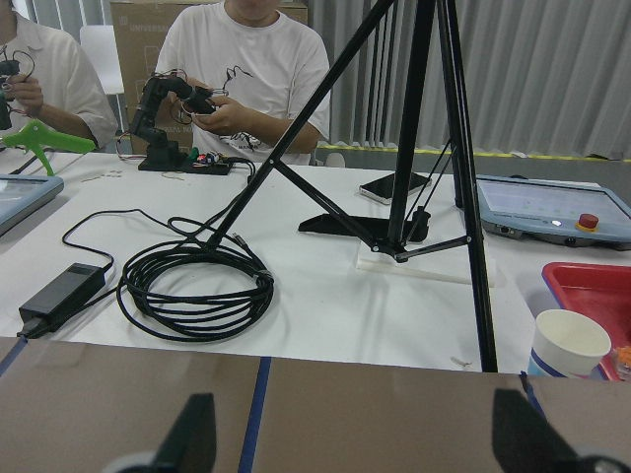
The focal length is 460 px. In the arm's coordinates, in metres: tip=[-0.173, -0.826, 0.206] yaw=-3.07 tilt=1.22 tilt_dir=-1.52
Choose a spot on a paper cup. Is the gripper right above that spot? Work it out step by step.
Paper cup: at (570, 344)
Spot straight below the gripper: below the picture
Offset right in the picture ≈ 0.250 m
Offset up in the picture ≈ 0.248 m
Picture right, in the arm's axes = (cos(yaw), sin(yaw)) = (cos(-3.07), sin(-3.07)) = (-0.997, -0.072)
Picture up, in the arm's axes = (-sin(yaw), cos(yaw)) = (0.072, -0.997)
Move = offset right * picture right + offset up * picture up = 0.250 * (-0.997, -0.072) + 0.248 * (0.072, -0.997) = (-0.231, -0.265) m
New position = tip + move = (-0.173, -0.826) + (-0.231, -0.265) = (-0.404, -1.091) m
Length of the move = sqrt((-0.231)^2 + (-0.265)^2) = 0.352 m
Lined up (within 0.02 m)? 0.352 >= 0.02, so no
